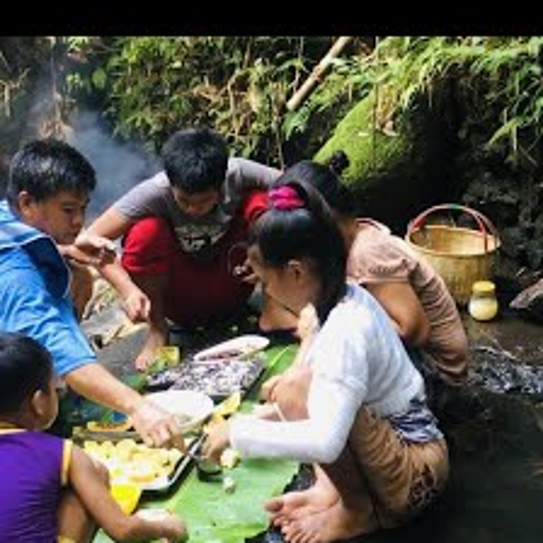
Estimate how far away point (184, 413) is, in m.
5.168
